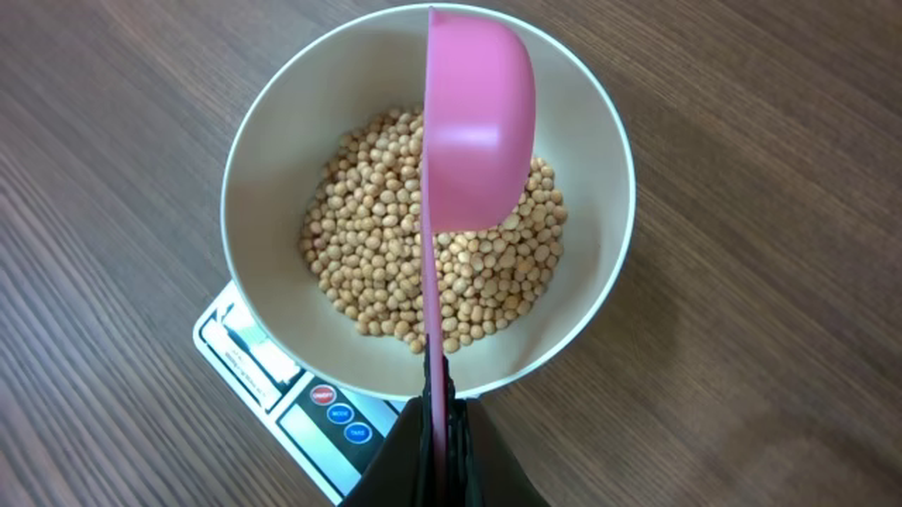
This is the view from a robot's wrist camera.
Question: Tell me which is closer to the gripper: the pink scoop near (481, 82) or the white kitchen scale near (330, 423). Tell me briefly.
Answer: Should be the pink scoop.

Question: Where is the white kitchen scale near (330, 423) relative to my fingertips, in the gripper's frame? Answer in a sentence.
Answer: In the end effector's own frame, reaching the white kitchen scale near (330, 423) takes a move of 0.064 metres left, 0.118 metres down and 0.116 metres forward.

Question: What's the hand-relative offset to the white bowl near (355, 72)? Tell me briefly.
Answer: Looks like 0.045 metres left, 0.059 metres up and 0.167 metres forward.

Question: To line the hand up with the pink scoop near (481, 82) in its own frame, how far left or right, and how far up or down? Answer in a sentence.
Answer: To line the gripper up with the pink scoop near (481, 82) in its own frame, it should move 0.008 metres right and 0.063 metres up.

